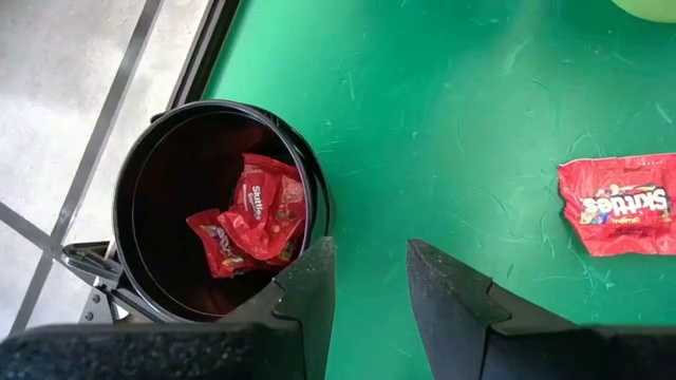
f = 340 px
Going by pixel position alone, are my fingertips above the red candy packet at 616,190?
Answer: no
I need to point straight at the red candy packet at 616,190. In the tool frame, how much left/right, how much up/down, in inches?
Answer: right 7.6 inches and down 1.1 inches
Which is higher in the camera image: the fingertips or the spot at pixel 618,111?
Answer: the spot at pixel 618,111
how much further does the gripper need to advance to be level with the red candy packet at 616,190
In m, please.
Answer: 0.142 meters
